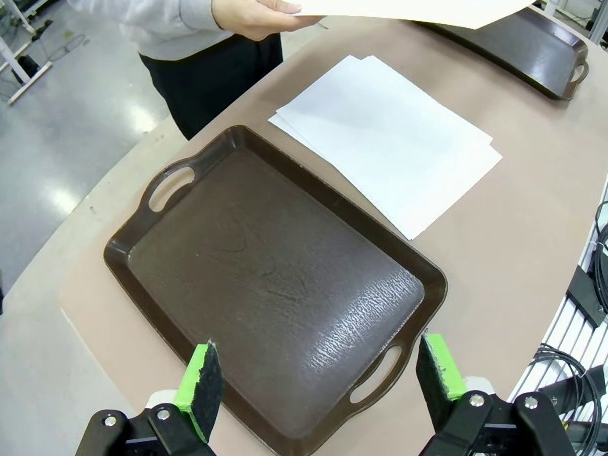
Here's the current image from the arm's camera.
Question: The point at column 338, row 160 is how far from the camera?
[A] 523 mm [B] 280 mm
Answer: A

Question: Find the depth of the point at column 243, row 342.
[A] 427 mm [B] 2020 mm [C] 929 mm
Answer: A

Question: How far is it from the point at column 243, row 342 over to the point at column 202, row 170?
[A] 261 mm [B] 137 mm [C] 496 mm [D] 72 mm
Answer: A

